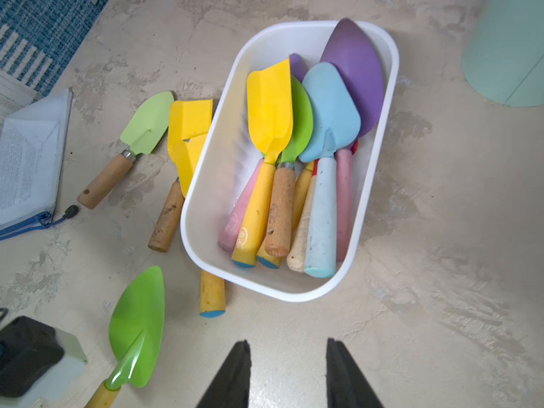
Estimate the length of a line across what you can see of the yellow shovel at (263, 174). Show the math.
Real span ≈ 18.5 cm
Endpoints: (257, 251), (273, 65)
Span in the image = √((273 - 257)² + (251 - 65)²) = 187 px
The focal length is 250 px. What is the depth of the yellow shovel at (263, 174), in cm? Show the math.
Distance = focal length · real span / span in the image = 250 · 18.5 / 187 = 24.7 cm
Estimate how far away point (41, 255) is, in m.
0.373
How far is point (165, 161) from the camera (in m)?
0.349
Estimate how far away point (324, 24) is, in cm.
24.2
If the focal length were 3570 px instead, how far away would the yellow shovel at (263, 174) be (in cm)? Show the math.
Distance = focal length · real span / span in the image = 3570 · 18.5 / 187 = 353.2 cm
